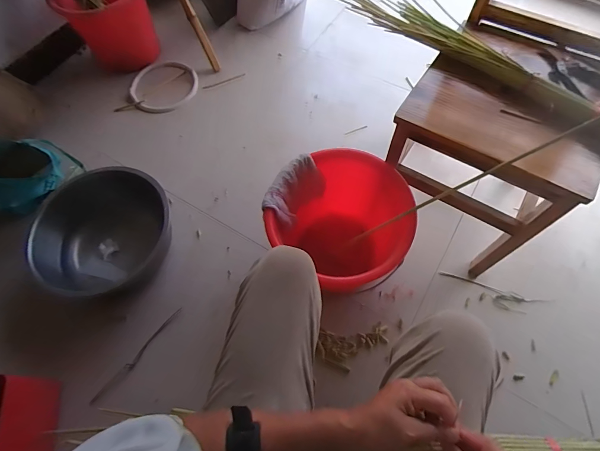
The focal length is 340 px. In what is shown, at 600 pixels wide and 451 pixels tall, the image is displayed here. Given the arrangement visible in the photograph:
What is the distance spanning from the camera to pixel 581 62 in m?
0.707

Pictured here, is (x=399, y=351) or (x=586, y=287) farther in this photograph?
(x=586, y=287)

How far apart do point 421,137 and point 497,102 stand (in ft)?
0.553

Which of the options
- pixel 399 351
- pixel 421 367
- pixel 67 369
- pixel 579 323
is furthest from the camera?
pixel 67 369

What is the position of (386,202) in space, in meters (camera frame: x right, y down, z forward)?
(0.219, -0.059, 0.852)

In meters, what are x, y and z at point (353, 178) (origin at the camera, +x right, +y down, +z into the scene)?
(0.137, -0.121, 0.860)

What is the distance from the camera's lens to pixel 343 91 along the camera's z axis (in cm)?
132.5

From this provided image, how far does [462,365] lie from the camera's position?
18.83 inches

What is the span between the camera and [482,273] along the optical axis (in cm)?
96.0

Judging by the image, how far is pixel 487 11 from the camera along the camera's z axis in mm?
772

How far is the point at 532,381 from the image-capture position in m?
0.858

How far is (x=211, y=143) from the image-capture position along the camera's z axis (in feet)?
4.232

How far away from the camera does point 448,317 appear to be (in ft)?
1.648

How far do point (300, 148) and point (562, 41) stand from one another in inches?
30.20

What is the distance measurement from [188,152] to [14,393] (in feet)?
2.952

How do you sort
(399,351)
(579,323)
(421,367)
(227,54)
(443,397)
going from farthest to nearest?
(227,54) > (579,323) > (399,351) > (421,367) > (443,397)

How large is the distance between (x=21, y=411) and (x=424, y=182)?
111.2 cm

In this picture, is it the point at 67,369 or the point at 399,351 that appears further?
the point at 67,369

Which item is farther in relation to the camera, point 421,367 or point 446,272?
point 446,272

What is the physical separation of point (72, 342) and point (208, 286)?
1.528 feet

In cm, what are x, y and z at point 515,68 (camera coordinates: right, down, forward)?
(42.7, -31.1, 66.5)

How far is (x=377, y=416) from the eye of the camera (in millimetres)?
381

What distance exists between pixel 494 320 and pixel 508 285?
0.104m
